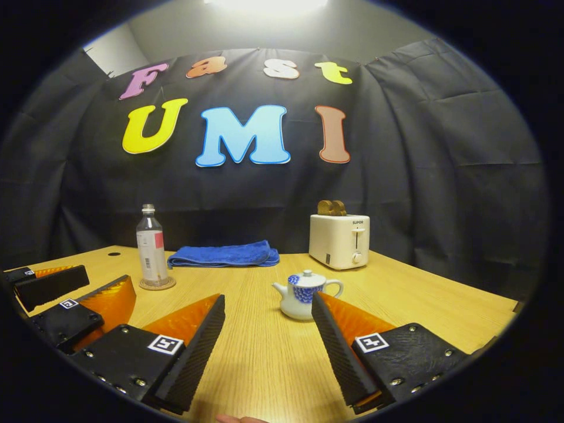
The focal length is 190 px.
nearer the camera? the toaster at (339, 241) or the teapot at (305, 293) The teapot
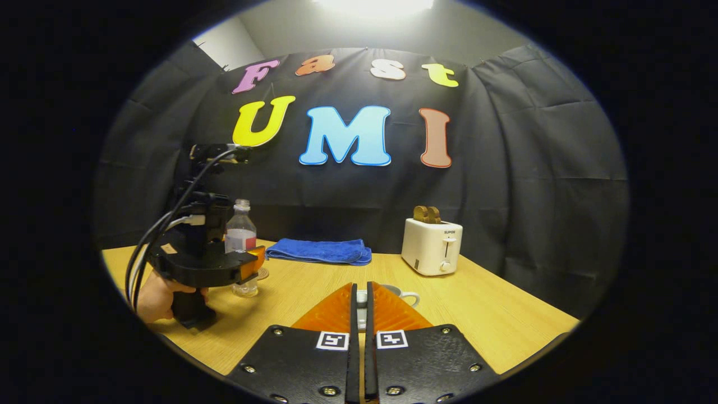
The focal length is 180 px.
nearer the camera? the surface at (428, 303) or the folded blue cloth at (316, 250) The surface at (428, 303)
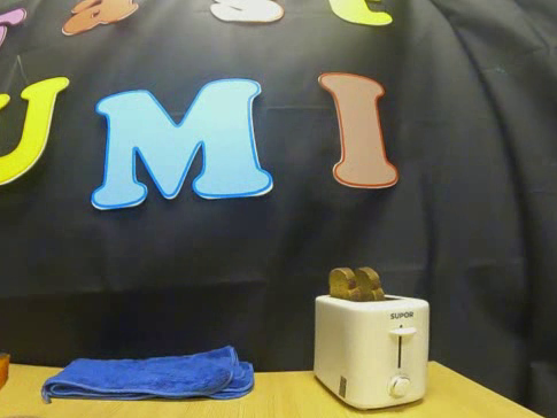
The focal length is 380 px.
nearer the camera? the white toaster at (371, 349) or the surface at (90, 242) The white toaster at (371, 349)
